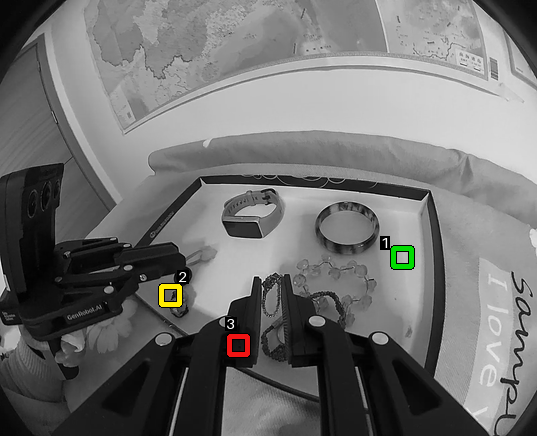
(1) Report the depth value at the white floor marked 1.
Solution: 0.149 m
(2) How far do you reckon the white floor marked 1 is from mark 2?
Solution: 0.223 m
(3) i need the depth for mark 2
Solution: 0.186 m
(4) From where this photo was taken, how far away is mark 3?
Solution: 0.070 m
